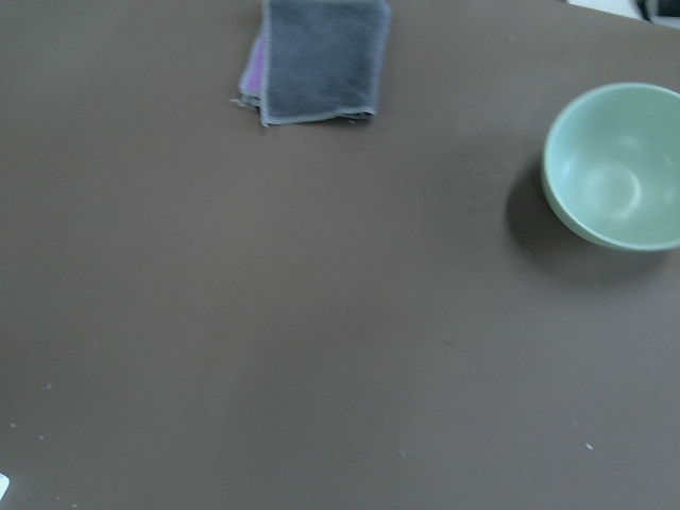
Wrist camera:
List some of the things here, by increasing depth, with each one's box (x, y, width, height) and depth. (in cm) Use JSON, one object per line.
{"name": "light green bowl", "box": [542, 83, 138, 168], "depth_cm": 40.3}
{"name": "folded blue cloth", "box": [240, 0, 151, 125], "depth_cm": 46.4}

